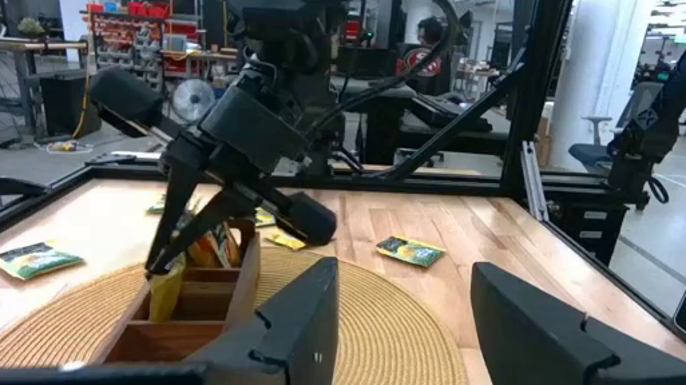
Between the point at (x=539, y=247) and the point at (x=260, y=118), which is further from where the shot was taken?
=> point at (x=539, y=247)
distance camera the point at (x=313, y=289)
Measure in millimeters.
=> 86
From the camera, how far is the point at (x=80, y=245), in millimeters?
=> 492
